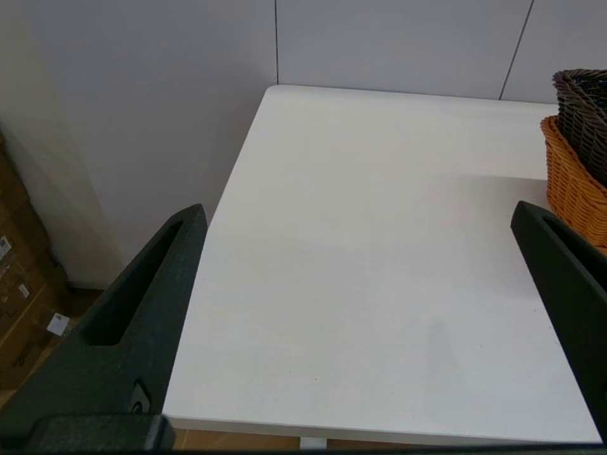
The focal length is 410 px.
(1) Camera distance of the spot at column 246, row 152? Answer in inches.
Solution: 21.6 inches
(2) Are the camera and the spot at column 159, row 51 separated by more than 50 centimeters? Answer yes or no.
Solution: yes
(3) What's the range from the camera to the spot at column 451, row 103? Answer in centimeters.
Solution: 68.8 centimeters
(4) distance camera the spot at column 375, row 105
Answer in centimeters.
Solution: 67.3 centimeters
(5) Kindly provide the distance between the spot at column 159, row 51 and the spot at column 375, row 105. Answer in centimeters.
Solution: 38.1 centimeters
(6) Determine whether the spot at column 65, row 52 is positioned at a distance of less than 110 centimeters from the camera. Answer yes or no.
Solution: yes
